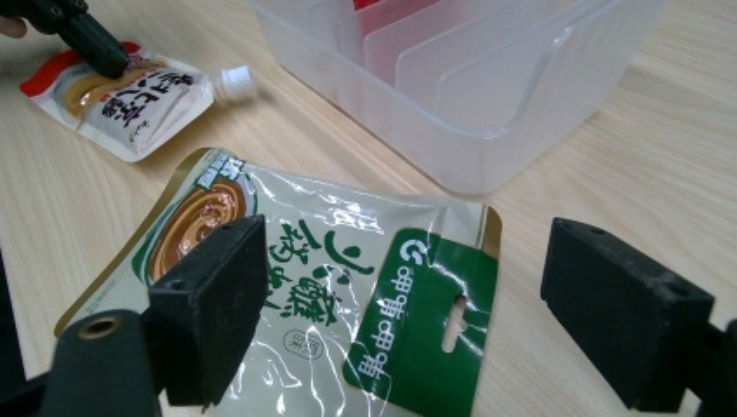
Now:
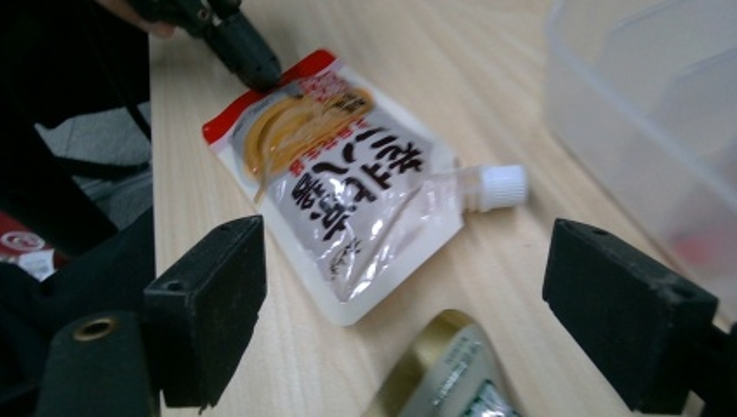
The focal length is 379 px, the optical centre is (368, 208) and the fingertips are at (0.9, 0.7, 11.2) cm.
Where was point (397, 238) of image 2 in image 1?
[174, 115]
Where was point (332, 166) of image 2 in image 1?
[130, 90]
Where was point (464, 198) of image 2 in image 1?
[215, 89]
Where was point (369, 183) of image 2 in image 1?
[154, 92]
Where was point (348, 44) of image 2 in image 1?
[150, 40]
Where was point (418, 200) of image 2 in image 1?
[187, 96]
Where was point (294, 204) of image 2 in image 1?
[104, 117]
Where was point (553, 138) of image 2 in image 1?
[281, 67]
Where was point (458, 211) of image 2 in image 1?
[211, 95]
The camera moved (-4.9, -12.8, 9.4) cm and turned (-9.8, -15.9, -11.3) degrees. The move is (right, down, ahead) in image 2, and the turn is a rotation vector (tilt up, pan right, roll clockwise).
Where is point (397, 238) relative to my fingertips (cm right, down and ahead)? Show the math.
Same point in image 1: (174, 115)
Lens distortion: small
With the camera's turn undone = (174, 115) rotated by (9.8, 15.9, 11.3) degrees = (311, 29)
Parallax in y = 29 - 238 = -209 px
Pixels from centre = 29 - 208 = -179 px
Depth = (focal length * move down - pixels from centre * move ahead) / parallax = (379 * (-12.8) - (-179) * 9.4) / (-209) = (-4851.2 - (-1682.6)) / (-209) = -3168.6 / (-209) = 15.2 cm
Right of the camera = (x - centre x) * depth / focal length = (397 - 368) * 15.2 / 379 = 1.2 cm
Down from the camera = (y - centre y) * depth / focal length = (238 - 208) * 15.2 / 379 = 1.2 cm
Offset = (right, down, depth) - fingertips = (1.2, 1.2, 15.2) - (0.9, 0.7, 11.2) = (0.3, 0.5, 4.0) cm
Between the fingers? no
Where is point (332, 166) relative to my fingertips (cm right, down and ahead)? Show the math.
Same point in image 1: (130, 90)
Lens distortion: small
With the camera's turn undone = (130, 90) rotated by (9.8, 15.9, 11.3) degrees = (277, -1)
Parallax in y = -1 - 166 = -167 px
Pixels from centre = -1 - 208 = -209 px
Depth = (focal length * move down - pixels from centre * move ahead) / parallax = (379 * (-12.8) - (-209) * 9.4) / (-167) = (-4851.2 - (-1964.6)) / (-167) = -2886.6 / (-167) = 17.3 cm
Right of the camera = (x - centre x) * depth / focal length = (332 - 368) * 17.3 / 379 = -1.6 cm
Down from the camera = (y - centre y) * depth / focal length = (166 - 208) * 17.3 / 379 = -1.9 cm
Offset = (right, down, depth) - fingertips = (-1.6, -1.9, 17.3) - (0.9, 0.7, 11.2) = (-2.5, -2.6, 6.1) cm
Between the fingers? no
